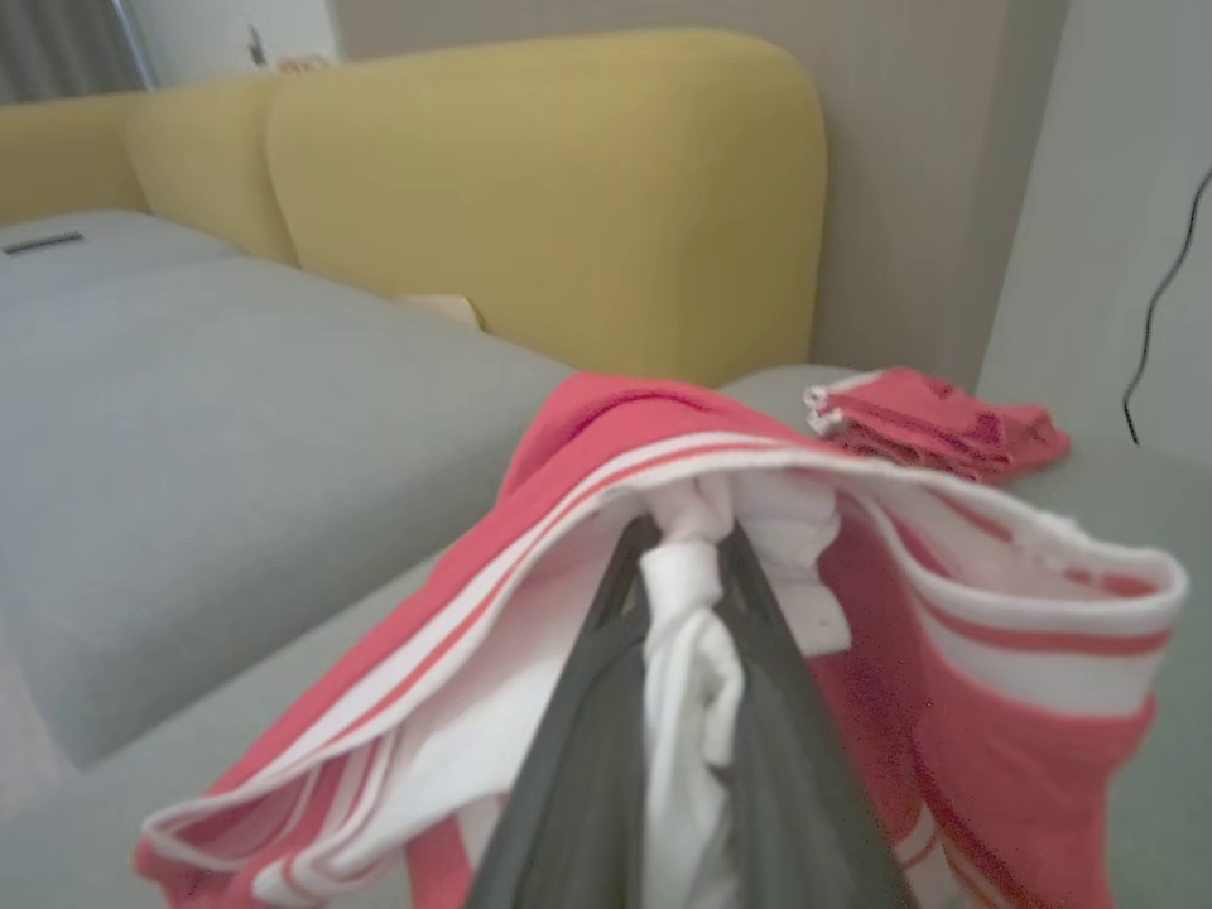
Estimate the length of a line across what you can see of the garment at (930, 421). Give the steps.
Physical size: about 21.0 cm
Opposite edges: (804, 392), (1065, 453)
Size in the image = sqrt((1065 - 804)^2 + (453 - 392)^2) = 268 px
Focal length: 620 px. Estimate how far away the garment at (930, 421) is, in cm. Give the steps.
Distance = focal length * physical size / size in the image = 620 * 21.0 / 268 = 48.6 cm
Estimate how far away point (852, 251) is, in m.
0.843
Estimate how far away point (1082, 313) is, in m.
0.891
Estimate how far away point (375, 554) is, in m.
0.526
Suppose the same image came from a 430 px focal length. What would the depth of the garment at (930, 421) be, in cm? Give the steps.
Distance = focal length * physical size / size in the image = 430 * 21.0 / 268 = 33.7 cm
